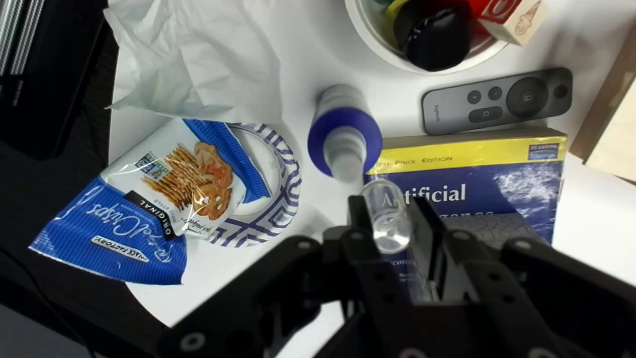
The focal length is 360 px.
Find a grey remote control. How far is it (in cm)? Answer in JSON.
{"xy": [497, 101], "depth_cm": 35.2}
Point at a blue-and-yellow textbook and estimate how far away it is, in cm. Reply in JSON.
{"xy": [477, 174], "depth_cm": 34.4}
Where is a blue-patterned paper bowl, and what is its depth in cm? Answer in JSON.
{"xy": [285, 199], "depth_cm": 38.3}
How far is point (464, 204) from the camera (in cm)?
35.6
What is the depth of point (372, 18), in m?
0.31
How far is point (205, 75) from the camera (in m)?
0.31
